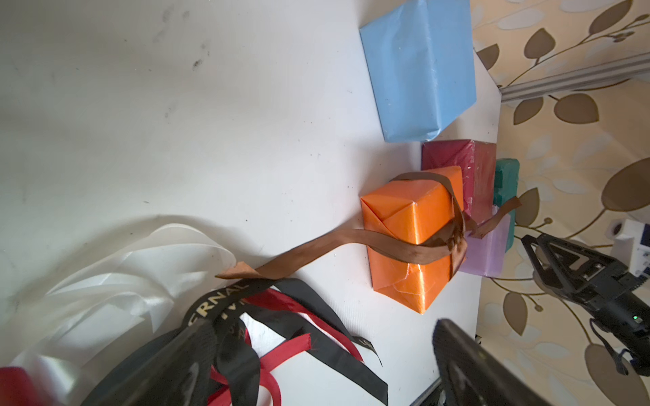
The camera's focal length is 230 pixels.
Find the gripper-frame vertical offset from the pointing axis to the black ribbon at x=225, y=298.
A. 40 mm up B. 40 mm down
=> B
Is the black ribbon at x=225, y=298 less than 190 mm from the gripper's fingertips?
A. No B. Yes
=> B
